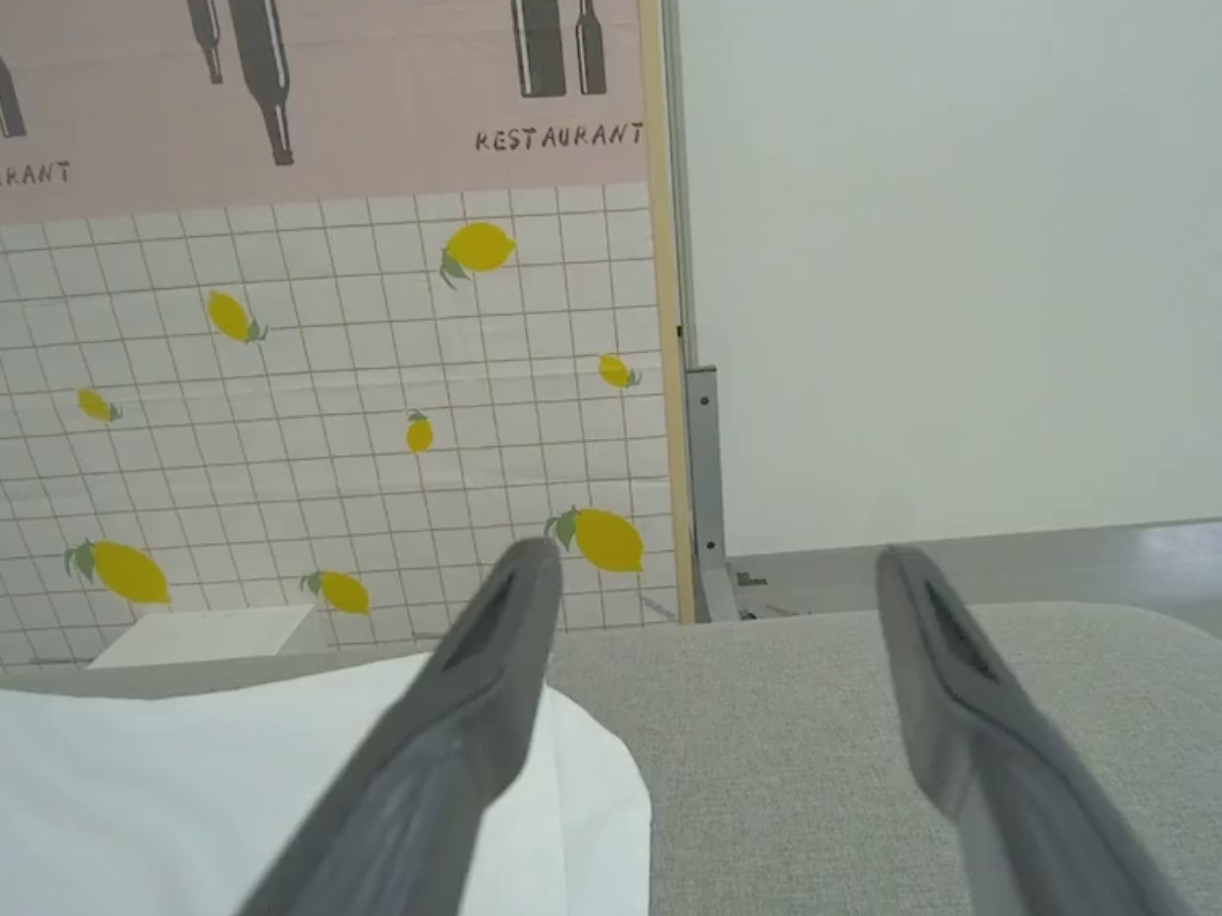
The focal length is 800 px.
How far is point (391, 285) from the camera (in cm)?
86.4
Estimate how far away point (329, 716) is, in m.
0.374
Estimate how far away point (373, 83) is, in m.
0.792
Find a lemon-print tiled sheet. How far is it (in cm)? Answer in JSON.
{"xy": [222, 410], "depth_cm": 90.6}
